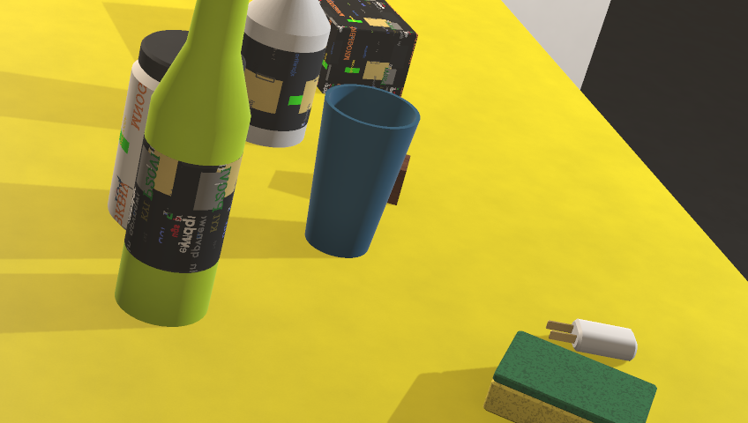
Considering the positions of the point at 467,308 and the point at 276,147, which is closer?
the point at 467,308

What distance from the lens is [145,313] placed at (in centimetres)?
85.8

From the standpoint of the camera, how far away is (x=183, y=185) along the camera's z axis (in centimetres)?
81.5

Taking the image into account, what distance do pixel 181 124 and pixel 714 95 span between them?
2877mm

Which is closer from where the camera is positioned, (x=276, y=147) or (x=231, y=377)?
(x=231, y=377)

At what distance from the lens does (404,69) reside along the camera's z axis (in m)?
1.258

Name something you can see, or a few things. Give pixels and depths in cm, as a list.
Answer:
- sponge (564, 387): 85.9 cm
- cup (356, 166): 94.9 cm

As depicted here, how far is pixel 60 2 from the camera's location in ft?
4.188

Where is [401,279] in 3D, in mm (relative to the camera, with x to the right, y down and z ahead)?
(20, 48, 984)

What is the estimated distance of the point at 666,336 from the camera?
3.302ft

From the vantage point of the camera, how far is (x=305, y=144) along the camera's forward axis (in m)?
1.140

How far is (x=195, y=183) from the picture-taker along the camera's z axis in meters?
0.816

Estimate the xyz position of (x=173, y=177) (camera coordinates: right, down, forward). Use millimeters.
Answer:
(-118, -20, 814)

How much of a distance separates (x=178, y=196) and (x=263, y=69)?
11.40 inches

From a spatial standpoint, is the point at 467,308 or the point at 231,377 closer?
the point at 231,377

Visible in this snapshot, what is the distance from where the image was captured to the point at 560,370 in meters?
0.875

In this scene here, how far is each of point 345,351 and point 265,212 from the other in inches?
6.77

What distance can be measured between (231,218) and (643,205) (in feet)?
1.273
